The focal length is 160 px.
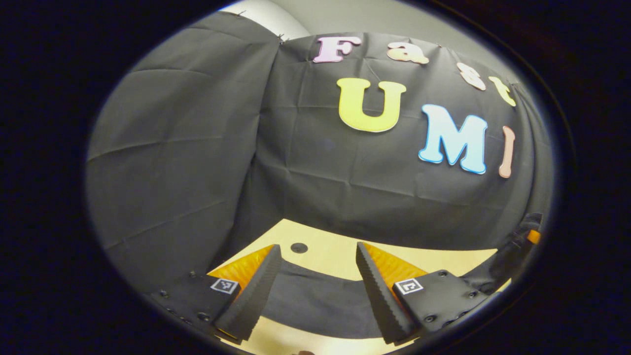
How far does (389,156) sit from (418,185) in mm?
209

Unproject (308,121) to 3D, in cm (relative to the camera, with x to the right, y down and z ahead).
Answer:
(-4.0, -37.6, 84.2)

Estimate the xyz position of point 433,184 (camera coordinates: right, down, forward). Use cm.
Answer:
(54.4, 2.6, 57.5)

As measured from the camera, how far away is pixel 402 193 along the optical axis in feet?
2.133

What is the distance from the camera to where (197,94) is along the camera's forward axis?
0.563 m

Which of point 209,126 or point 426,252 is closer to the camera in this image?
point 426,252

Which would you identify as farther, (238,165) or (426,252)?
(238,165)

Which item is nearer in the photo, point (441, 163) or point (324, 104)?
point (441, 163)

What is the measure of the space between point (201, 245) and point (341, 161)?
3.536 ft

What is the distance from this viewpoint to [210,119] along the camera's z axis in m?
0.706

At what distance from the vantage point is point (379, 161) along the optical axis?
27.16 inches

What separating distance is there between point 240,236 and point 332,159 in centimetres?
104.6

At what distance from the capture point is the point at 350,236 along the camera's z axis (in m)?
0.784

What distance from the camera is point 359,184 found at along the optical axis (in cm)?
74.3

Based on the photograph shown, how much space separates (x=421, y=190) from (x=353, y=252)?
1.448 feet

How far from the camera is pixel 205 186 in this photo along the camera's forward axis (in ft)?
2.576

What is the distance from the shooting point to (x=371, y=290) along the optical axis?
0.075 meters
